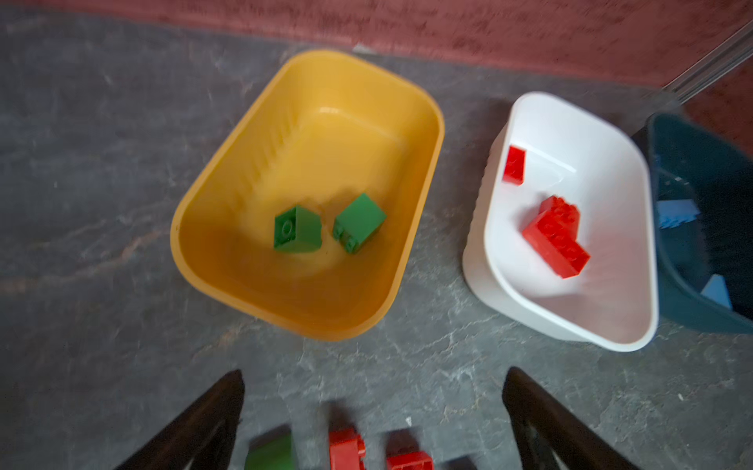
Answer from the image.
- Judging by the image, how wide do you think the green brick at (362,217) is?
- 3.3 cm
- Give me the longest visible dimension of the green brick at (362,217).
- 4.7 cm
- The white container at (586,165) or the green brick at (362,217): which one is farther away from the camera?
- the white container
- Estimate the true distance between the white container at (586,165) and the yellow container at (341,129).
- 31.3 cm
